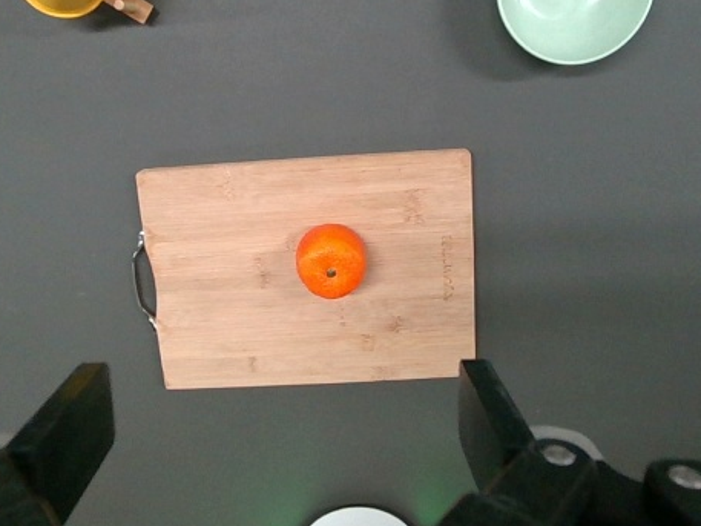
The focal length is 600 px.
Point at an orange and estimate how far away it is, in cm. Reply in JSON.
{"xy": [330, 259], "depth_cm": 54.6}
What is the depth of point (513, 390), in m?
0.632
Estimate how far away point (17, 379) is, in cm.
65.1
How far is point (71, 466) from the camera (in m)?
0.126
